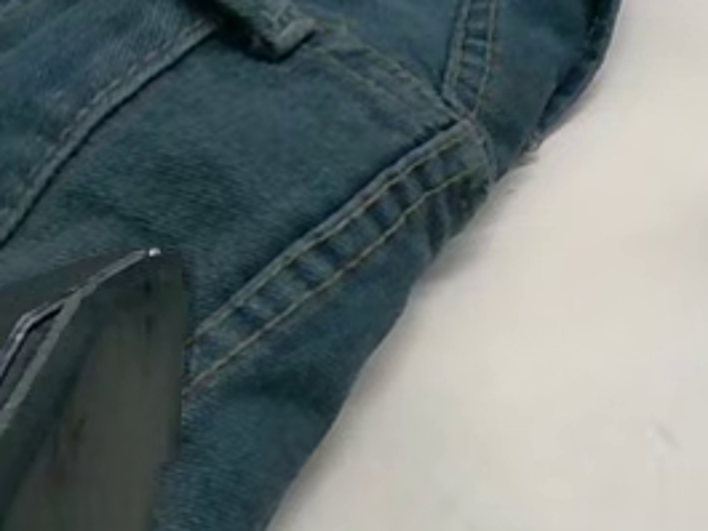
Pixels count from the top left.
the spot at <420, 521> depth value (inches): 6.7
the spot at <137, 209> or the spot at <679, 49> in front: spot at <137, 209>
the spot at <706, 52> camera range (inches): 10.4
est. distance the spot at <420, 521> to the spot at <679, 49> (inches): 6.0
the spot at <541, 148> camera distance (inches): 9.2
